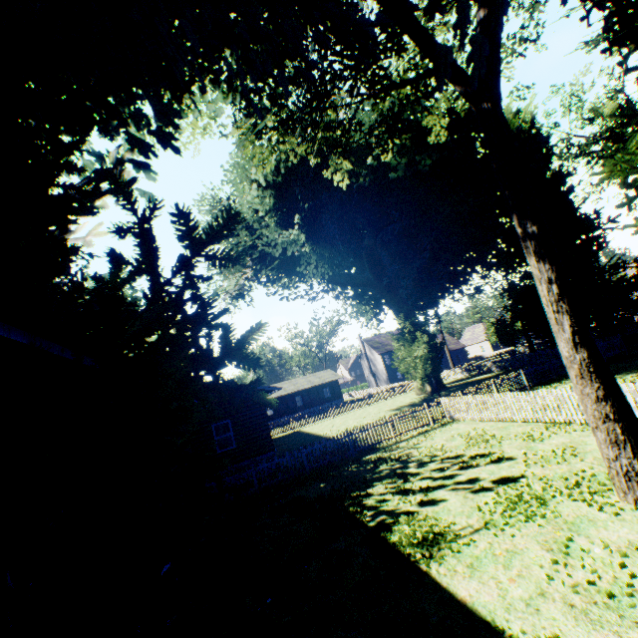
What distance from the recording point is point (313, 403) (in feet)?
175

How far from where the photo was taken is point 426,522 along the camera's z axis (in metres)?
7.58

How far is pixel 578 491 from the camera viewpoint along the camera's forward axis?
7031 mm

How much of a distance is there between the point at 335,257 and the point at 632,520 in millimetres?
21758

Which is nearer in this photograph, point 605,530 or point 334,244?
point 605,530

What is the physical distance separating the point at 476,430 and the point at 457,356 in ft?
207

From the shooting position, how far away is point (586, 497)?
6816 millimetres

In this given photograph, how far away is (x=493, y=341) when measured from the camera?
66188 millimetres

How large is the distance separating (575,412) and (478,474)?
485 cm

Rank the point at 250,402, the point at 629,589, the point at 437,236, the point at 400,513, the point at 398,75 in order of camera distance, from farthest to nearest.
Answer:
1. the point at 437,236
2. the point at 250,402
3. the point at 398,75
4. the point at 400,513
5. the point at 629,589

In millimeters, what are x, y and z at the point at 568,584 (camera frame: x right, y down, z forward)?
(3715, 3953, 4746)

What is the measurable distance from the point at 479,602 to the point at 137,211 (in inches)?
269

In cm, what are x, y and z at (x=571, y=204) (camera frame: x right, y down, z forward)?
(2252, -1017, 2842)

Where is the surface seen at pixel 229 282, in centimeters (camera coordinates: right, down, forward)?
(-1014, -413, 3625)

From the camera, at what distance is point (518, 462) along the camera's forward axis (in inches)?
381

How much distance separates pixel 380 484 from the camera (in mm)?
11242

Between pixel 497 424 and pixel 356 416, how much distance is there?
19781 millimetres

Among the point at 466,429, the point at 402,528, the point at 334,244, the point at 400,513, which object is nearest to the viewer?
the point at 402,528

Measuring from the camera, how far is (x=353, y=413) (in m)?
36.7

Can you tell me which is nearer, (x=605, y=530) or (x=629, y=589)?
(x=629, y=589)

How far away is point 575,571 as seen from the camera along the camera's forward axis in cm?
495

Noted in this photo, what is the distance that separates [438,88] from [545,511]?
26.8 feet

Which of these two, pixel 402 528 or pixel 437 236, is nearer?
pixel 402 528
